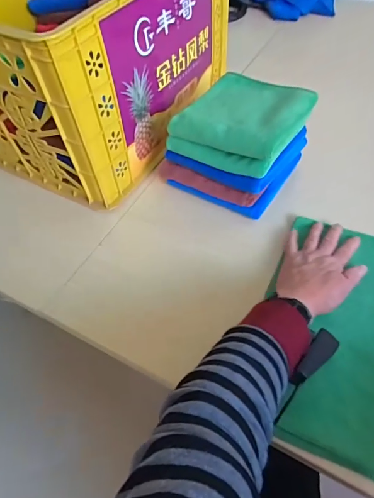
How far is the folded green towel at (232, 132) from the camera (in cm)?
55.9
